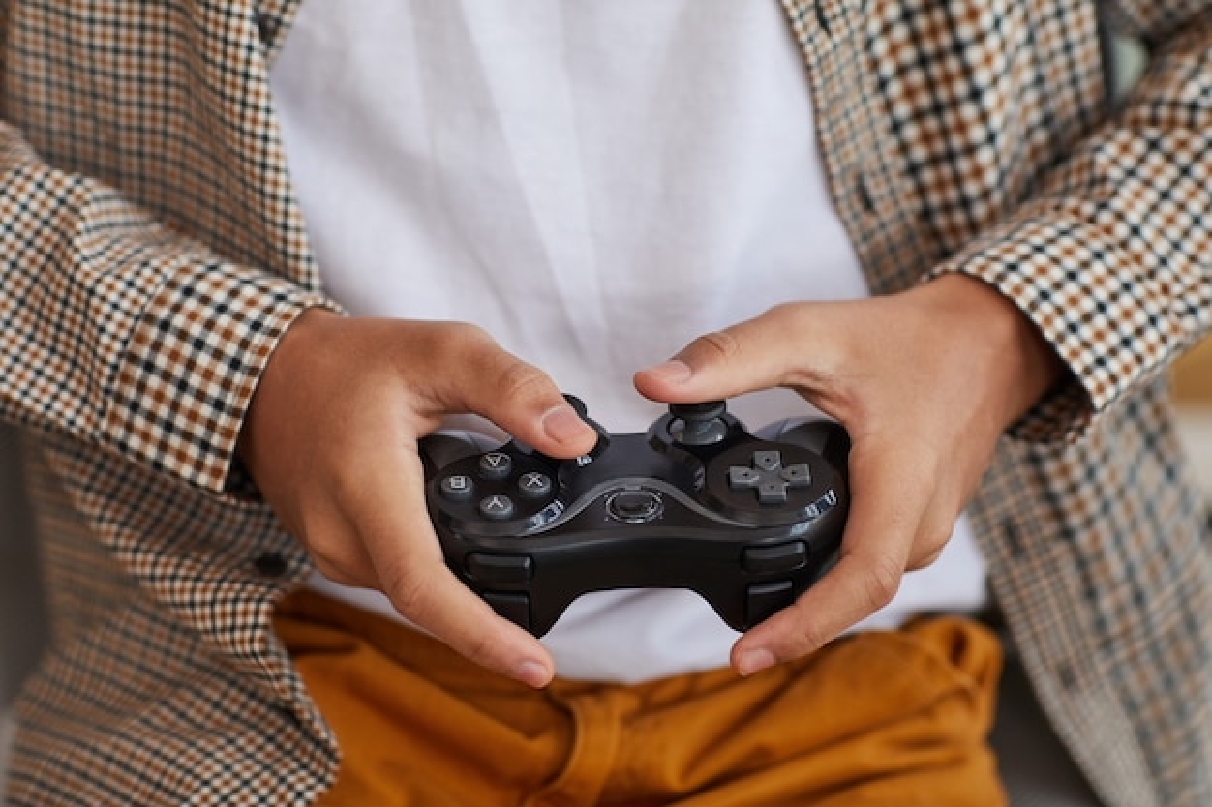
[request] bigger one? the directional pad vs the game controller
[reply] The game controller.
